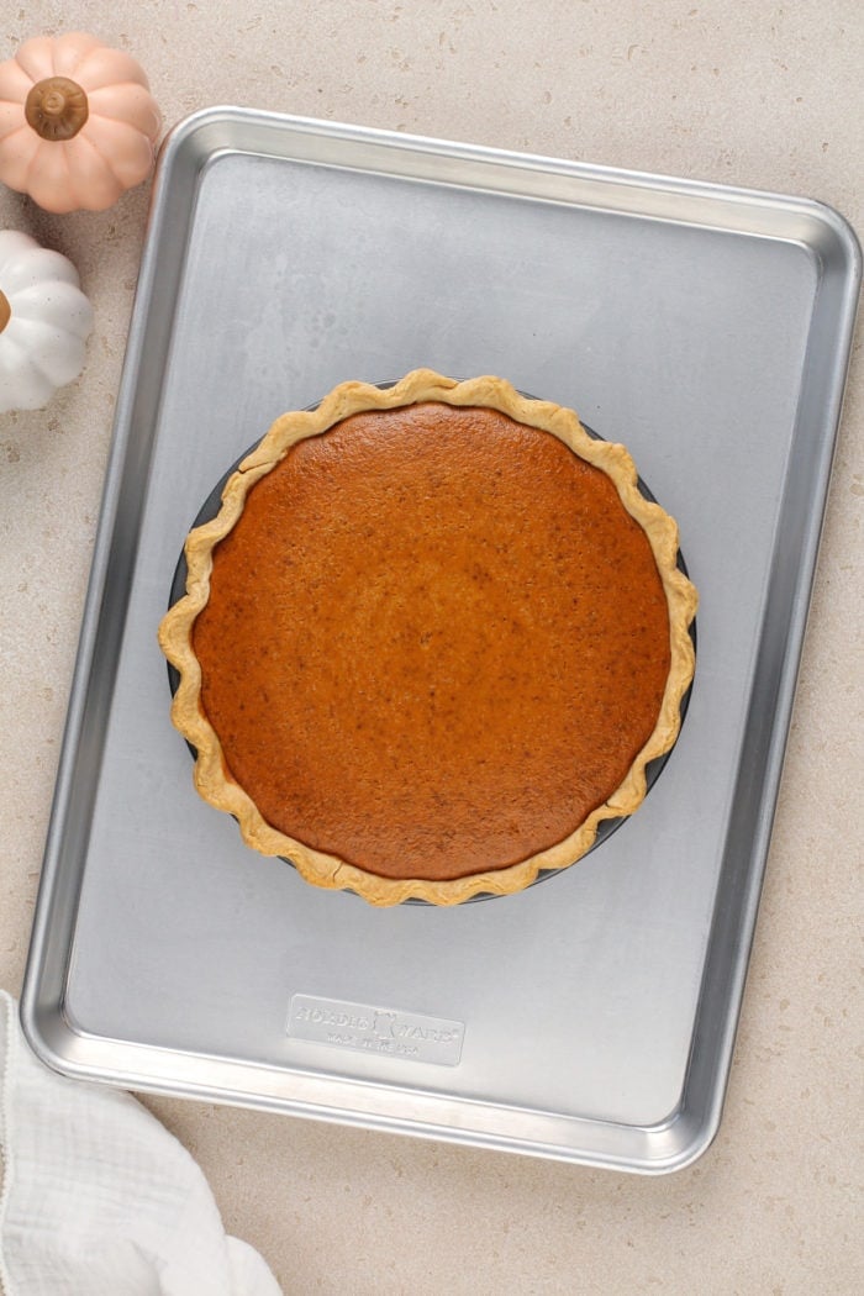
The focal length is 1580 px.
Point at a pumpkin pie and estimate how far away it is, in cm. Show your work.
Position in the image: (431, 642)
Edge pixels: (264, 852), (586, 436)
Apparent span = sqrt((586 - 264)^2 + (852 - 436)^2) = 526 px
Actual span ≈ 23.9 cm
Distance = focal length * actual span / apparent span = 1580 * 23.9 / 526 = 71.8 cm
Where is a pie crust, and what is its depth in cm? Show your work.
Position in the image: (233, 510)
Edge pixels: (245, 839), (586, 436)
Apparent span = sqrt((586 - 245)^2 + (839 - 436)^2) = 528 px
Actual span ≈ 24.0 cm
Distance = focal length * actual span / apparent span = 1580 * 24.0 / 528 = 71.8 cm
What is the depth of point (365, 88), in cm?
79.7
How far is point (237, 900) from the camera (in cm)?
79.5
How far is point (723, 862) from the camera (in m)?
0.796
